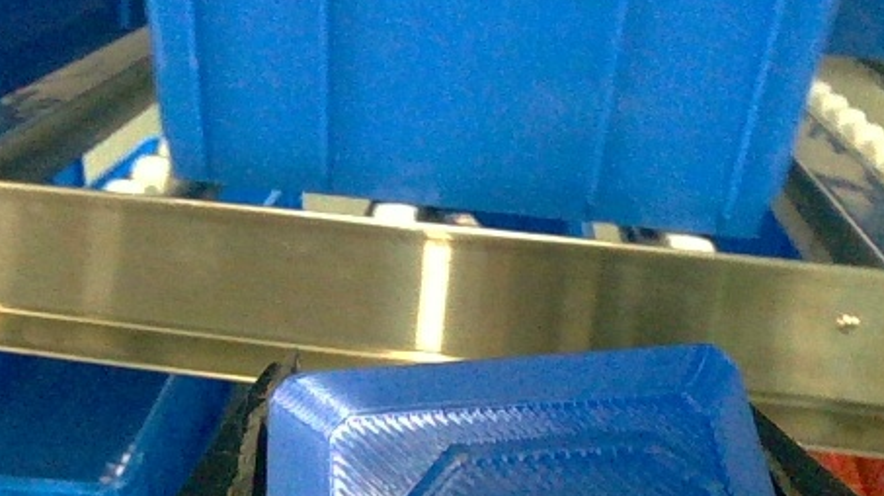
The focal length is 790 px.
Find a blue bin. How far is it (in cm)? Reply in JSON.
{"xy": [486, 30], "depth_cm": 35.8}
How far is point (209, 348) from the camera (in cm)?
38.7
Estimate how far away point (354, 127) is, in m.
0.39
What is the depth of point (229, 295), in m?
0.37
